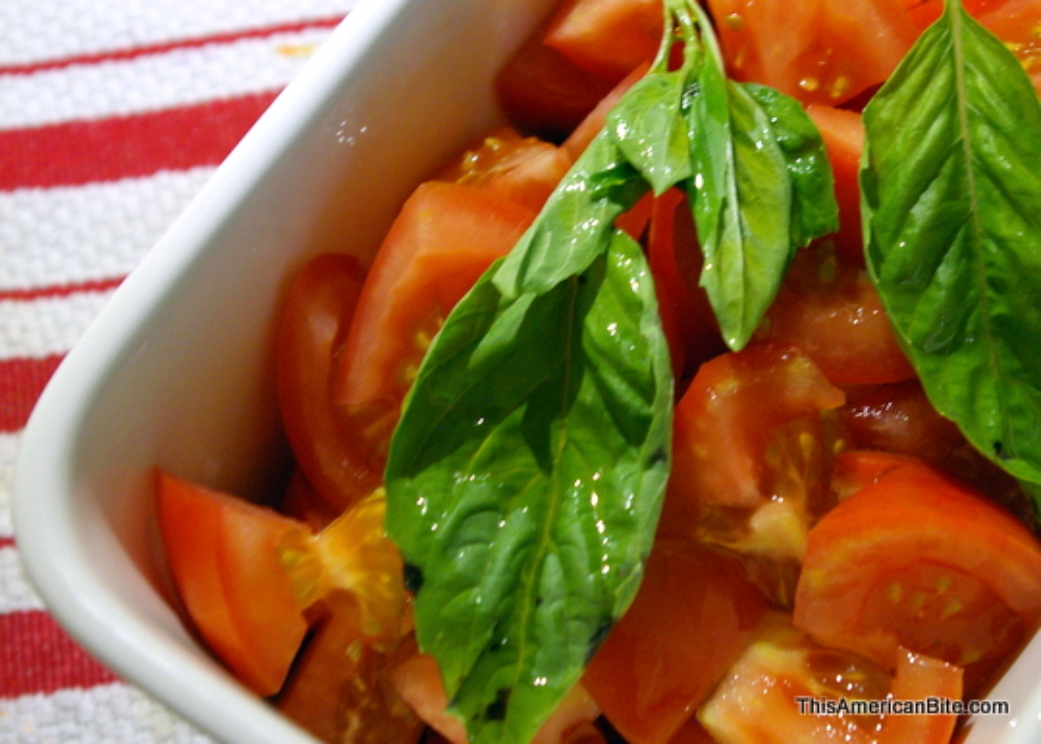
depth of the tomato wedge at 417,293
(in cm)

26.2 centimeters

From the camera, how far is the basil leaf at 573,220 (cm)?

24.1 centimeters

